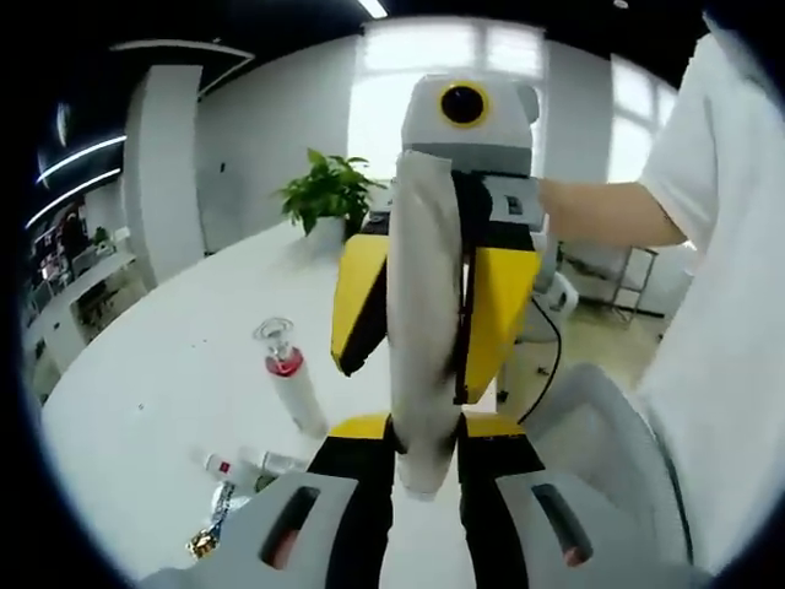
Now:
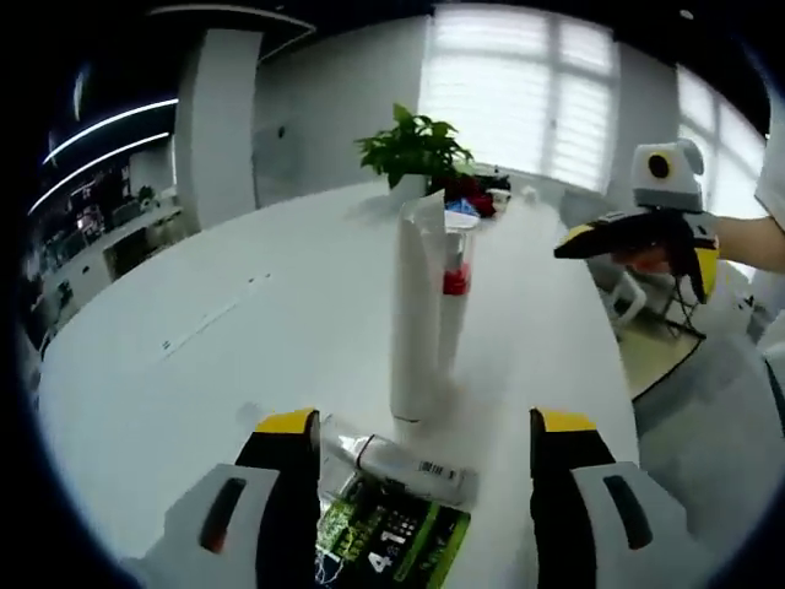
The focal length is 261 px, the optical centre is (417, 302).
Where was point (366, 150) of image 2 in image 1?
[286, 196]
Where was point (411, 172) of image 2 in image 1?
[323, 215]
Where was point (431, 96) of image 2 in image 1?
[361, 121]
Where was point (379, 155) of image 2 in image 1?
[297, 201]
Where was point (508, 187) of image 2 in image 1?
hidden
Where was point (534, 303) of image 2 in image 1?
hidden
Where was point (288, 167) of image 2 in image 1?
[232, 202]
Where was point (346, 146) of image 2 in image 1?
[283, 177]
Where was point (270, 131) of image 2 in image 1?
[212, 167]
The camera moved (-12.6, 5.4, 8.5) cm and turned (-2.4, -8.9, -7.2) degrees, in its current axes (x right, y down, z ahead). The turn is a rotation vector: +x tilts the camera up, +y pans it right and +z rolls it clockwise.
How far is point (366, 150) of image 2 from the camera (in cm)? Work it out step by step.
Same point in image 1: (286, 196)
Lens distortion: too large to triangulate
Estimated depth: about 81.5 cm
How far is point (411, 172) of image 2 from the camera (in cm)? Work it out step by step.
Same point in image 1: (323, 215)
Lens distortion: too large to triangulate
Estimated depth: about 75.6 cm
